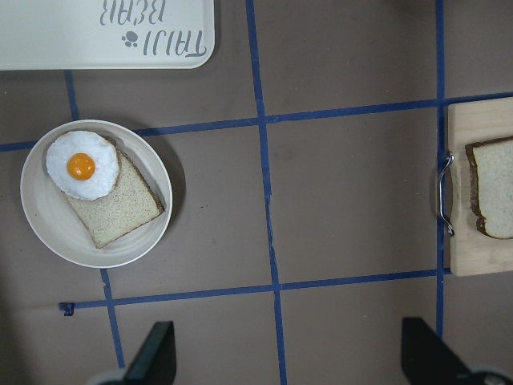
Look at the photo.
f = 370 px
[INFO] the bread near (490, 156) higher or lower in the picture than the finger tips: higher
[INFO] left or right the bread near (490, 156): right
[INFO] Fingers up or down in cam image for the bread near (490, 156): up
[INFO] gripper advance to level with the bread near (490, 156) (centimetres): 33
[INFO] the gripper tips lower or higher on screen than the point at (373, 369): higher
